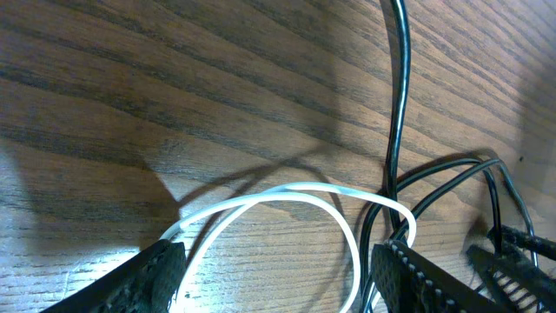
[request] which is nearer, the spot at 235,181 or the spot at 76,123
[reply] spot at 76,123
[request] Can you measure the spot at 227,163 to the spot at 76,123? Answer in centimetres. A rough figure will do.
[reply] 5
[request] What depth does the camera see the spot at 393,288 at? Answer in centimetres. A rough figure will do.
[reply] 9
[request] Say the depth of the spot at 188,89. Answer in centimetres. A rough figure will do.
[reply] 9
[request] Estimate how far from the lens the spot at 277,23 is. Answer in centimetres. A rough figure will do.
[reply] 10
[request] How far is the spot at 393,288 to the spot at 188,89? Answer in centimetres. A rough figure will do.
[reply] 9
[request] Estimate the true distance between the spot at 277,23 and the spot at 235,181. Answer in centimetres. A rough figure will do.
[reply] 6
